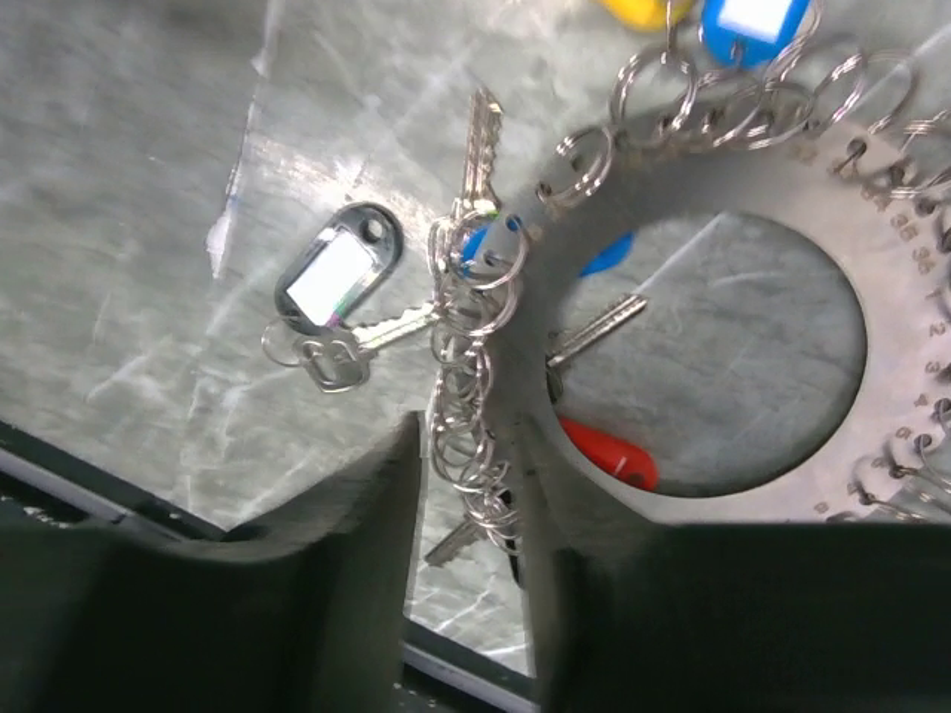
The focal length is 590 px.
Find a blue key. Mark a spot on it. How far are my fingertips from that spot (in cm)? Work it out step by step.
Where the fingertips would meet: pixel (465, 426), depth ≈ 14.9 cm
Blue key: pixel (754, 28), depth ≈ 13.2 cm
Forward = object depth − fingertip depth = 13.2 − 14.9 = -1.7 cm
Right of the fingertips ≈ 6.6 cm
Down from the fingertips ≈ -9.3 cm
Distance = √(forward² + right² + down²) = √((-1.7)² + 6.6² + (-9.3)²) = 11.5 cm
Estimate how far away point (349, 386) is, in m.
0.195
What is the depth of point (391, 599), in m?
0.103
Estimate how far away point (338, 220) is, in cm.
17.3
